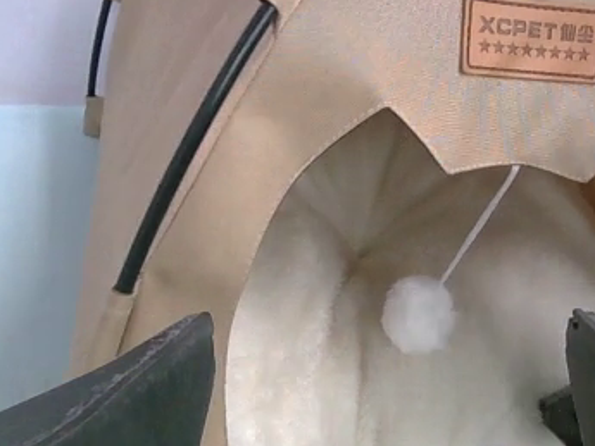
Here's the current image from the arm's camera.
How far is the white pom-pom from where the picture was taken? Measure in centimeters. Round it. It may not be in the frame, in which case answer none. around 36 centimeters
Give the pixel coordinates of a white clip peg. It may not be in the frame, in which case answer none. none
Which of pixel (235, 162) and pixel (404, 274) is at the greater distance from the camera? pixel (404, 274)
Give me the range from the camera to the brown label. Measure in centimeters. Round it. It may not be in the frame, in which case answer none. around 26 centimeters
